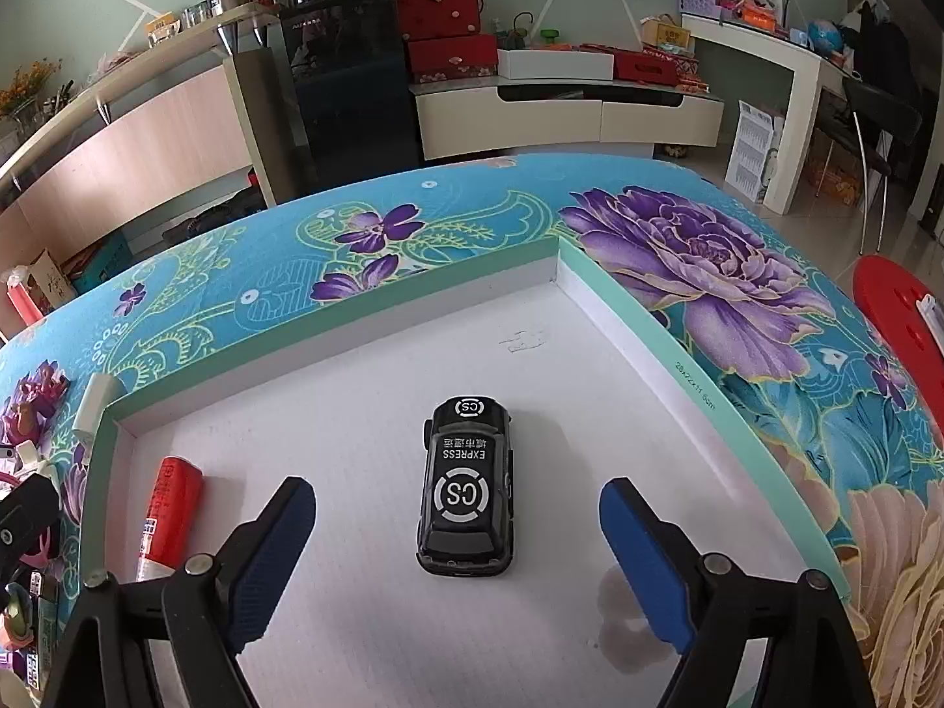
(1) Camera distance of the black toy car in metres? Tell me briefly.
Solution: Looks like 0.119 meters.
(2) To grasp the black toy car, what opening width is needed in metres? Tell me briefly.
Solution: Best guess: 0.030 meters.
